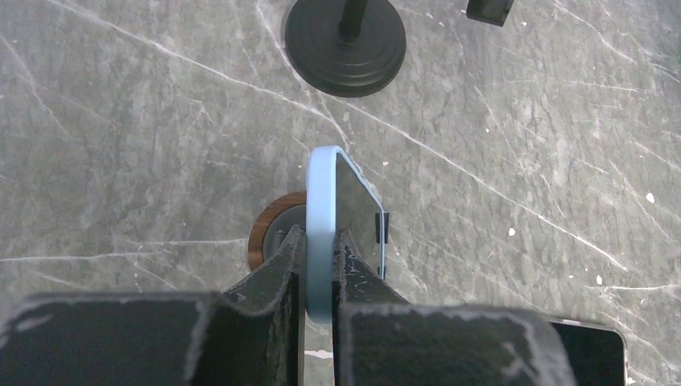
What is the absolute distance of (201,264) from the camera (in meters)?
0.269

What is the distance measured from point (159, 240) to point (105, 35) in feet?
0.598

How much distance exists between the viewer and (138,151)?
27.8cm

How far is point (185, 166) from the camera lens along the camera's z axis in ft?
0.924

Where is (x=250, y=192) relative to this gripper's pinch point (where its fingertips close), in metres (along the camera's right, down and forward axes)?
(-0.067, -0.020, 0.136)

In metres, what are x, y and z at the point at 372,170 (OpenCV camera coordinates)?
(0.029, -0.022, 0.305)

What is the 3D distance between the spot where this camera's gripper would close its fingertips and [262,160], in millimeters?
162

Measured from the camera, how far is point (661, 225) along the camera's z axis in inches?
13.36

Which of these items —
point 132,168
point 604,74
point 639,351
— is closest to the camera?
point 132,168

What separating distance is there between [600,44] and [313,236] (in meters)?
0.418

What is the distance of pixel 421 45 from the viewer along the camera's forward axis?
13.30 inches

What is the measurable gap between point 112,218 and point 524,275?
347mm

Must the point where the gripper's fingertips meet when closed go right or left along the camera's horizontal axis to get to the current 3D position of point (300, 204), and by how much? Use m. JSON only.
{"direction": "left", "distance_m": 0.025}

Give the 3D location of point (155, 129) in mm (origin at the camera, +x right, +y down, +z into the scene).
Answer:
(-152, -54, 284)

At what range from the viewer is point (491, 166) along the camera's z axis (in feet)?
1.063

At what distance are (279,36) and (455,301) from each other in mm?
282

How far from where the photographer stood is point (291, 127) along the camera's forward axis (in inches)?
11.87

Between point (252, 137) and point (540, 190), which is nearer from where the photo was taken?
point (252, 137)

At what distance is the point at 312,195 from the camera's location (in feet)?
0.457

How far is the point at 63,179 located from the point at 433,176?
0.302 meters

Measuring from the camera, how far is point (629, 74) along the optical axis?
1.214 ft

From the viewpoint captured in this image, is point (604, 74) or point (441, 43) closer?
point (441, 43)

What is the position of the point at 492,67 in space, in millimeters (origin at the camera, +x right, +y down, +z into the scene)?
(154, -128, 346)

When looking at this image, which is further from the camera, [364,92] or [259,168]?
[364,92]

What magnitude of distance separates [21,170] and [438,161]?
33.9 centimetres

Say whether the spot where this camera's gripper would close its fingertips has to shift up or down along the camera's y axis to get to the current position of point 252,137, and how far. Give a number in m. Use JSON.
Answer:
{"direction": "up", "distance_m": 0.066}

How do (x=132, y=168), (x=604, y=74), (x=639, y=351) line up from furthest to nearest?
(x=604, y=74) > (x=639, y=351) > (x=132, y=168)
